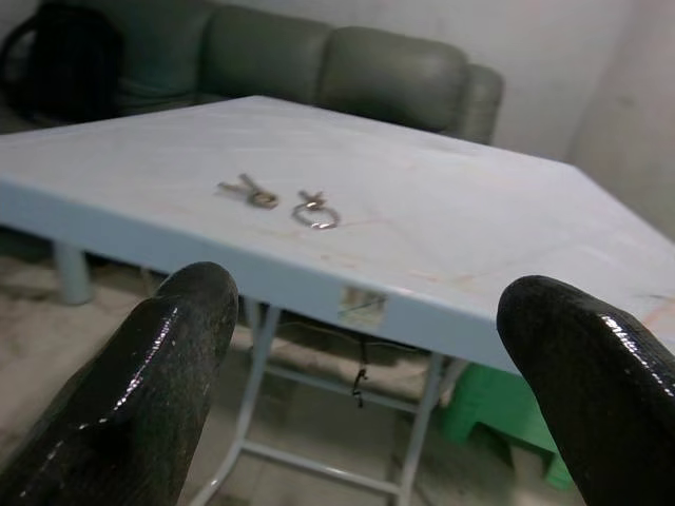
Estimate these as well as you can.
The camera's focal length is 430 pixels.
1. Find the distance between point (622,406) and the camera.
6.4 centimeters
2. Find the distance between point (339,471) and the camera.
92.1 centimeters
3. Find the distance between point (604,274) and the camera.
45.6 centimeters
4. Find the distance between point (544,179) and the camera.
81.2 centimeters
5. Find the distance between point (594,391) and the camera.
7.1 centimeters
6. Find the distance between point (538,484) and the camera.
103.8 centimeters
